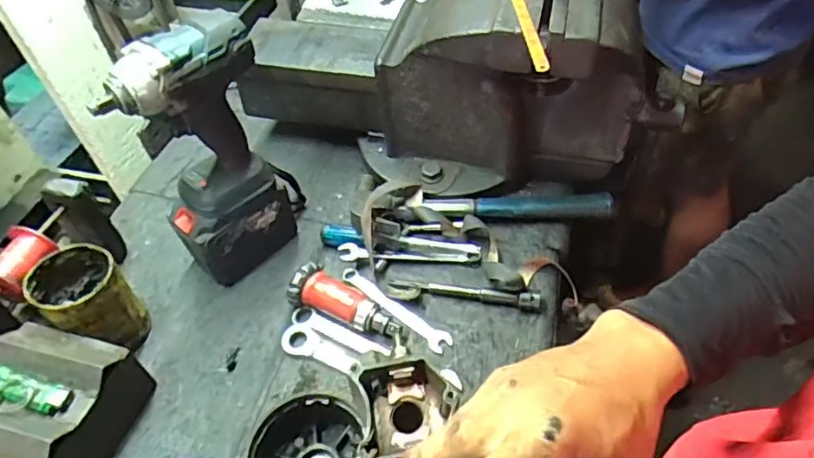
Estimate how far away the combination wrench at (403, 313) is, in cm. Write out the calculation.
Edges: (342, 273), (450, 346)
Physical size across the view ≈ 14.8 cm
Size in pixels = √((450 − 342)² + (346 − 273)²) = 130 px
Focal length ≈ 570 px
Depth = focal length × physical size / size in pixels = 570 × 14.8 / 130 = 64.9 cm
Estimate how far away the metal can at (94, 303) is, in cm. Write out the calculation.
Edges: (46, 255), (138, 347)
Physical size across the view ≈ 13.4 cm
Size in pixels = √((138 − 46)² + (347 − 255)²) = 130 px
Depth = focal length × physical size / size in pixels = 570 × 13.4 / 130 = 58.8 cm
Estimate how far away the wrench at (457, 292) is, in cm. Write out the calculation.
Edges: (389, 289), (545, 303)
Physical size across the view ≈ 18.0 cm
Size in pixels = √((545 − 389)² + (303 − 289)²) = 157 px
Depth = focal length × physical size / size in pixels = 570 × 18.0 / 157 = 65.4 cm
